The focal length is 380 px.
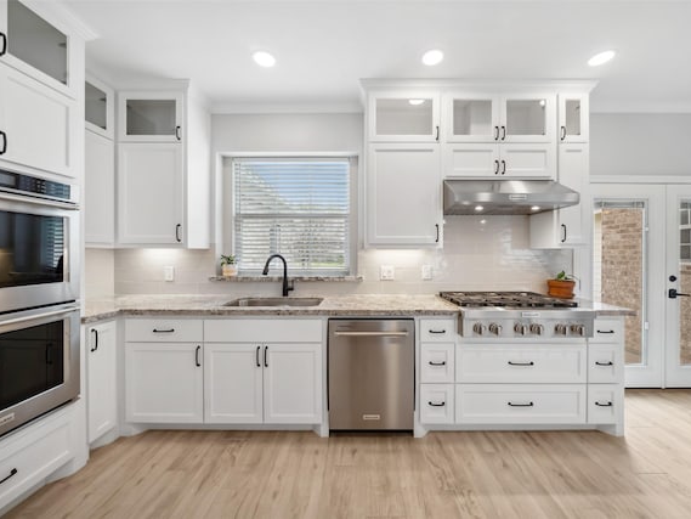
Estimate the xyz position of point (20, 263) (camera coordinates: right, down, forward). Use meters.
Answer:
(-1.51, 0.02, 1.83)

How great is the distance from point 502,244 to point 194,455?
9.19ft

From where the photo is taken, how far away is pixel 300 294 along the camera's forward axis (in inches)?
132

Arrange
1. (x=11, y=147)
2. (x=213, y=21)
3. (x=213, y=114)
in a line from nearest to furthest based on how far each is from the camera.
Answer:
1. (x=11, y=147)
2. (x=213, y=21)
3. (x=213, y=114)

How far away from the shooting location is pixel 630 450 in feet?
7.77

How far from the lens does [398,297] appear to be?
3171mm

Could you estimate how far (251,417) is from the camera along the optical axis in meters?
2.59

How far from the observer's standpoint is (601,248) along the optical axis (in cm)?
340

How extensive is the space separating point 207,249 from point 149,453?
1.63 m

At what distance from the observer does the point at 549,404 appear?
2550 millimetres

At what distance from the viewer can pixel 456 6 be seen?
206cm

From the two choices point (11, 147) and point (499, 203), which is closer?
point (11, 147)

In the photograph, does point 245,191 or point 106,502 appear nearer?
point 106,502

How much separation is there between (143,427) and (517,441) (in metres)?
2.54

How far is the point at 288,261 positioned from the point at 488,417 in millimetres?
2043

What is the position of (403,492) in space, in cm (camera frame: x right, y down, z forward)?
(31, 122, 199)

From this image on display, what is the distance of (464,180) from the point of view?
2937 mm

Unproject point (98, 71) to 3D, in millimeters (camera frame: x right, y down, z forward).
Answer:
(-1781, -1363, 2829)

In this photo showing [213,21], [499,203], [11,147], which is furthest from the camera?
[499,203]

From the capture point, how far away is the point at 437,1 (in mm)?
2024

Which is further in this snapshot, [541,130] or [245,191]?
[245,191]

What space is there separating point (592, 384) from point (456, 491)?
1278 mm

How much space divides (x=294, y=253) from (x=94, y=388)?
1761mm
